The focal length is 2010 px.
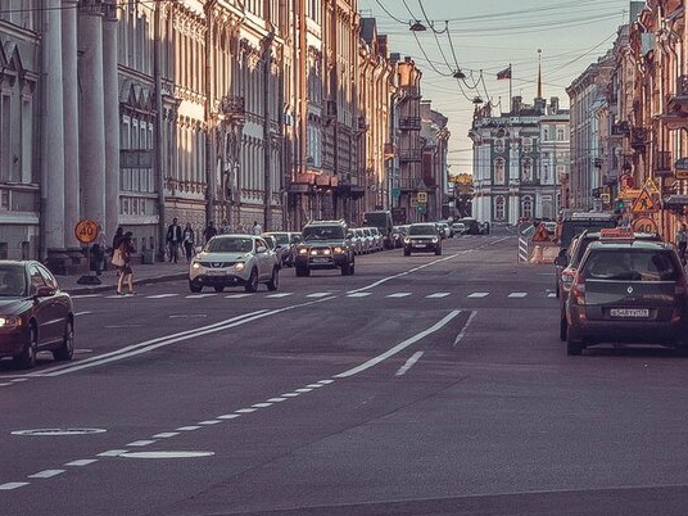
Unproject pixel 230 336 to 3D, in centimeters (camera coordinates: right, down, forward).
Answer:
(-188, 130, 3345)

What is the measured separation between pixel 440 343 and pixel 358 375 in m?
7.08

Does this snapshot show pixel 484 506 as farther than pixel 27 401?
No

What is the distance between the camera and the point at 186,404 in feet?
67.9

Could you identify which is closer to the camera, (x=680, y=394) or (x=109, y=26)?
(x=680, y=394)

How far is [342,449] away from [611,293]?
13.6 m

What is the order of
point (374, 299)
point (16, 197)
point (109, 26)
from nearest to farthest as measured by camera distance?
1. point (374, 299)
2. point (16, 197)
3. point (109, 26)

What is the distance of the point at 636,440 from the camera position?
16568 mm

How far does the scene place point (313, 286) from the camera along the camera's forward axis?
58.2 meters

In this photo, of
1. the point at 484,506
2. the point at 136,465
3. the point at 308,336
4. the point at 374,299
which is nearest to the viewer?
the point at 484,506

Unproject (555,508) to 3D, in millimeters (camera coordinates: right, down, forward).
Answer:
(1288, 1529, 12319)

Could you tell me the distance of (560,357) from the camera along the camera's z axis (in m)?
28.8

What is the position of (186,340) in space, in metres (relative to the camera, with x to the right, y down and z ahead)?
(-2.52, 1.32, 32.44)

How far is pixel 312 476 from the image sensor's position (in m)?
14.1

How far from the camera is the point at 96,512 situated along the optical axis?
483 inches

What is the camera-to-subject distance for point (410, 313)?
1641 inches

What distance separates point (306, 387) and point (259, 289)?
34.5 metres

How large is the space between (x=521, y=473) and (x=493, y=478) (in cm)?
37

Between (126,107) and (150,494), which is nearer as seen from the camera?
(150,494)

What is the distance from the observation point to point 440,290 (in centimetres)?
5463

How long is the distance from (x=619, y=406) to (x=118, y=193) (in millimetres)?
55205

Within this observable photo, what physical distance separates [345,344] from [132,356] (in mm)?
4177

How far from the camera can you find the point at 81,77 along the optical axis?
72433 mm
